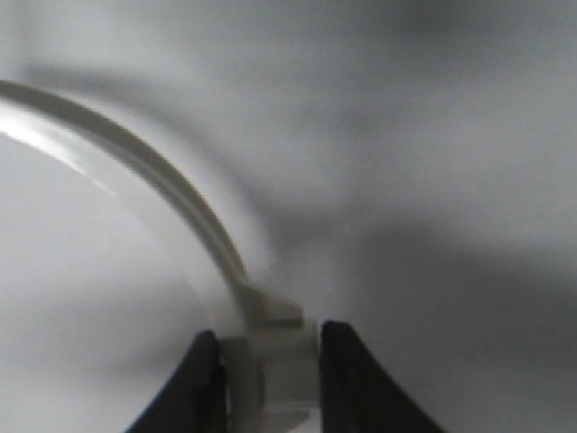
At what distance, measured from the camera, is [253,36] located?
143mm

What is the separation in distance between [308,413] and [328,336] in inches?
1.08

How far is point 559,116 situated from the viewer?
0.150m

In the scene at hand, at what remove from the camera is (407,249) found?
157 millimetres

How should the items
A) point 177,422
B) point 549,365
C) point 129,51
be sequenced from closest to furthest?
point 177,422 → point 129,51 → point 549,365

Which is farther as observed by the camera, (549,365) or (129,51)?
(549,365)

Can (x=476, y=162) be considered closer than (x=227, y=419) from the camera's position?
No

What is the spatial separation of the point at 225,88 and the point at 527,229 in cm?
8.0

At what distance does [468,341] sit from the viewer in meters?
0.163

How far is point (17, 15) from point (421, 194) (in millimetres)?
102

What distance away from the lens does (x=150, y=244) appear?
155 mm

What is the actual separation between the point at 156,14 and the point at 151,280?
0.064 m

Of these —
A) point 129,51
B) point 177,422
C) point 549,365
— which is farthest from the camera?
point 549,365

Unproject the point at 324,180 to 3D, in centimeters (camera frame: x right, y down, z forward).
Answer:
(0.9, -0.9, 15.2)

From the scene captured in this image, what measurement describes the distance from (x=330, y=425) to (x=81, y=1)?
10.7 cm

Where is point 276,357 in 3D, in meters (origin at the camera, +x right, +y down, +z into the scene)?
(-0.002, 0.025, 0.112)

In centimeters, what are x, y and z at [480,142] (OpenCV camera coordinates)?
(4.5, -1.8, 15.0)

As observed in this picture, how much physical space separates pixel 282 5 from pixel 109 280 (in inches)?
3.10

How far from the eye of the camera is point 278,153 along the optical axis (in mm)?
150

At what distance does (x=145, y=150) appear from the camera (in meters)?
0.114

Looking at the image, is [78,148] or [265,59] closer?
[78,148]

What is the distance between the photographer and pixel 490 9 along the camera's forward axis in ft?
0.470

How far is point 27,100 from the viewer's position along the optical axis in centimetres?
10.3
